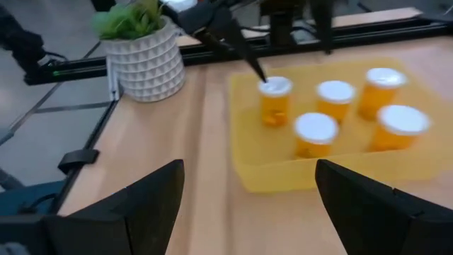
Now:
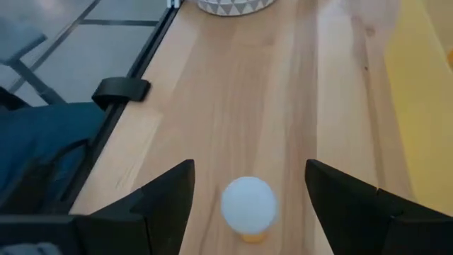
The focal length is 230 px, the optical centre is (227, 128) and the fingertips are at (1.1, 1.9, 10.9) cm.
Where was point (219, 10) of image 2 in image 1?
[144, 99]
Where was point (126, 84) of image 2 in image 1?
[82, 154]
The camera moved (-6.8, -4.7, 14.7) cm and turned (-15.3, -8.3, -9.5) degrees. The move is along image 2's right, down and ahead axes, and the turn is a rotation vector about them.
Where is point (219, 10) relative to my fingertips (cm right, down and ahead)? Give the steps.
Match in image 1: (144, 99)
Lens distortion: small
Corrected for the turn = (144, 99) rotated by (15.3, 8.3, 9.5) degrees = (186, 24)
Shift in x = 186 - 219 = -33 px
Pixels from centre = 186 - 227 = -41 px
Depth = (focal length · move right - pixels from centre · move ahead) / shift = (230 · (-6.8) - (-41) · 14.7) / (-33) = (-1564 - (-602.7)) / (-33) = -961.3 / (-33) = 29.1 cm
Right of the camera ≈ -1.1 cm
Down from the camera ≈ -15.1 cm
From the fingertips = (right, down, depth) - fingertips = (-1.1, -15.1, 29.1) - (1.1, 1.9, 10.9) = (-2.2, -17.0, 18.2) cm
Would closing now pinch that exact spot? no
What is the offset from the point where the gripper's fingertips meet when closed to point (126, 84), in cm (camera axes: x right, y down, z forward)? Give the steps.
Match in image 1: (82, 154)
Lens distortion: small, but the point shifts too little to triangulate reliably
Depth by eye ≈ 23.5 cm
Right of the camera = (x - centre x) · depth / focal length = (126 - 227) · 23.5 / 230 = -10.3 cm
Down from the camera = (y - centre y) · depth / focal length = (84 - 128) · 23.5 / 230 = -4.5 cm
From the fingertips = (right, down, depth) - fingertips = (-10.3, -4.5, 23.5) - (1.1, 1.9, 10.9) = (-11.4, -6.4, 12.6) cm
Would closing now pinch that exact spot? no
